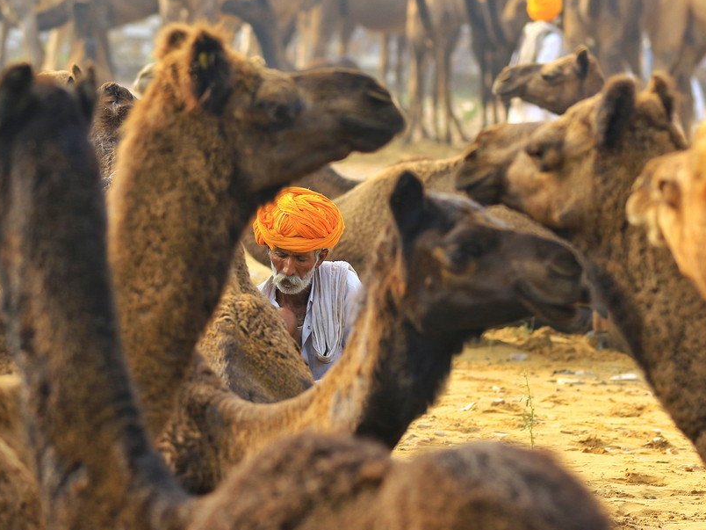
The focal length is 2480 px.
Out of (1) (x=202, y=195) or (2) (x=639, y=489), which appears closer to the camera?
(1) (x=202, y=195)

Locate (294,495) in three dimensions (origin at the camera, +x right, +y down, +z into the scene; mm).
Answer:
(-100, 396, 4261)

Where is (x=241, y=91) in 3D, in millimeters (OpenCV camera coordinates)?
(-329, -513, 7340)

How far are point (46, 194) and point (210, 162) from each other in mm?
2186

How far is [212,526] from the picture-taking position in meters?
4.35

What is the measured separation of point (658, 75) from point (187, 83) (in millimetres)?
1745

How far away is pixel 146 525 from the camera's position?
15.6 ft

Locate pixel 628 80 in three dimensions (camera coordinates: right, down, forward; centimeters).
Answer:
(85, -57, 766)

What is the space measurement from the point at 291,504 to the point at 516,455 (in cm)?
45

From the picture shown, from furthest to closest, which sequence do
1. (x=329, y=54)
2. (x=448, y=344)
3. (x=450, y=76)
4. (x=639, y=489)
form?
1. (x=329, y=54)
2. (x=450, y=76)
3. (x=639, y=489)
4. (x=448, y=344)

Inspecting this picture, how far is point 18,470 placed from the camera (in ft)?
19.6

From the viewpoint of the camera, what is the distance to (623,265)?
7.60 meters

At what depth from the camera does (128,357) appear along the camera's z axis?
7.06 meters

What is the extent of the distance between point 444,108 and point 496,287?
1351 inches

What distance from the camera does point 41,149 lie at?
16.8 ft

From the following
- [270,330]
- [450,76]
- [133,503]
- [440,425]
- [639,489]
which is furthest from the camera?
[450,76]

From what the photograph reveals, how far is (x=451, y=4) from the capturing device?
136 feet

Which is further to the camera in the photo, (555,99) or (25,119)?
(555,99)

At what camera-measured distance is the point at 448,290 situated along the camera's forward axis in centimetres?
685

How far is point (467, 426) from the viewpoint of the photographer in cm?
1370

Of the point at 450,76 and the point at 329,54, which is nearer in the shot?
the point at 450,76

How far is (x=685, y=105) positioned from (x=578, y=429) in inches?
838

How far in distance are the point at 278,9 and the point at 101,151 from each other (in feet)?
111
